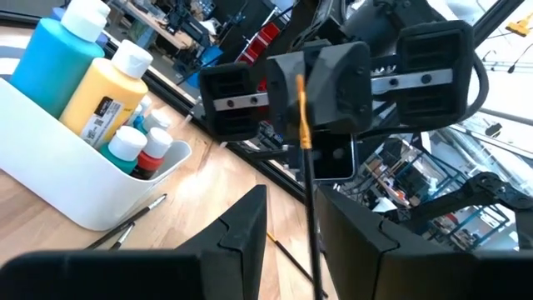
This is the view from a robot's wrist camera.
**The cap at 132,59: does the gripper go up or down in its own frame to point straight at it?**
In gripper coordinates, pointing straight at the cap at 132,59 requires the gripper to move up.

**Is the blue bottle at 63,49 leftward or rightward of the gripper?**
That's left.

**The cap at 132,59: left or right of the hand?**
From what I can see, left.

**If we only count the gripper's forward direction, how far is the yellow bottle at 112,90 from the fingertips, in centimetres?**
Around 13 cm to go.

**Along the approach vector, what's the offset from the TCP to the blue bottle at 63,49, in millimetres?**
It's 138 mm.

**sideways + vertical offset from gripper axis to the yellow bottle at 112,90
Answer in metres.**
It's 0.14 m to the left and 0.03 m up in the gripper's frame.

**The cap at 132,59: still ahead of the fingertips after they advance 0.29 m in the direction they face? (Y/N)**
N

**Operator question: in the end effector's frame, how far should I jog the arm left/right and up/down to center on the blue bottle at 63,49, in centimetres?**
The sideways and vertical offset from the gripper's axis to the blue bottle at 63,49 is 18 cm to the left and 6 cm up.

